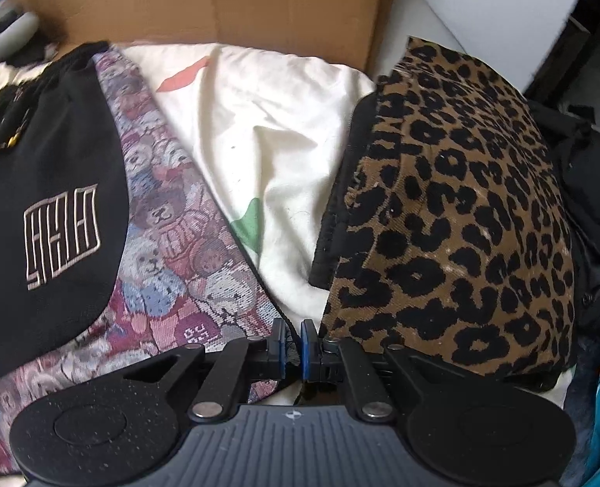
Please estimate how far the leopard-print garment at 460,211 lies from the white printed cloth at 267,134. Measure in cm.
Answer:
approximately 16.6 cm
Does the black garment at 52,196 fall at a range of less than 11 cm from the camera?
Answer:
no
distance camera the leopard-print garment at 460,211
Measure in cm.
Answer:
approximately 14.4 cm
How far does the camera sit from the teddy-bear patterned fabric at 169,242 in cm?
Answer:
approximately 18.6 cm
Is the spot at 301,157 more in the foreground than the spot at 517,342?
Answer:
no
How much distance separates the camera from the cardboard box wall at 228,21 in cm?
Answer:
approximately 32.2 cm
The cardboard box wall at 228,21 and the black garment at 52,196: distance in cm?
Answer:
approximately 33.4 cm
